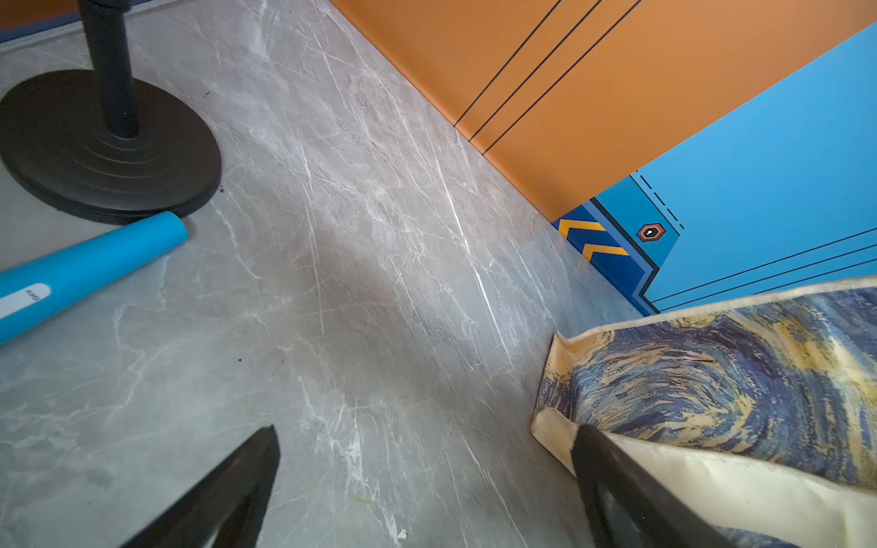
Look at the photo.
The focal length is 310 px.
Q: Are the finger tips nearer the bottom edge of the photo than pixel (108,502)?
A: no
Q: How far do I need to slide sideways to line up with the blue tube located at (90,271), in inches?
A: left: 7.6 inches
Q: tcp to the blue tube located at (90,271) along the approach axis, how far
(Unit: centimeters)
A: 9.3 centimeters
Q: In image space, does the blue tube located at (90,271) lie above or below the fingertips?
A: above
